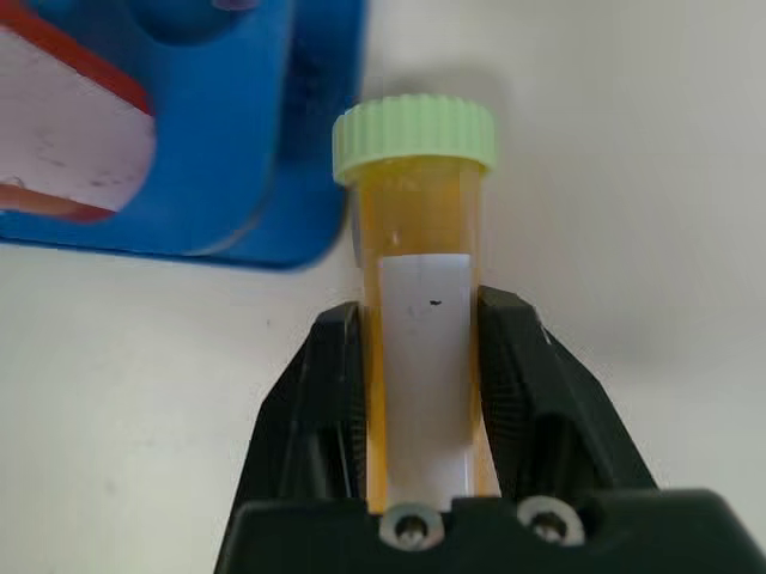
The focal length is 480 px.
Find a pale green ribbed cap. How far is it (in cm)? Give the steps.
Position in the image: (424, 124)
Endpoints: (333, 143), (493, 128)
Size in pixels = sqrt((493 - 333)^2 + (143 - 128)^2) = 161 px
Actual size ≈ 3.0 cm
Distance from the camera = focal length * actual size / size in pixels = 480 * 3.0 / 161 = 8.9 cm
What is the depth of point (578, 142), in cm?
10.4
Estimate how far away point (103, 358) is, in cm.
13.4
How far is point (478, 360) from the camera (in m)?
0.092
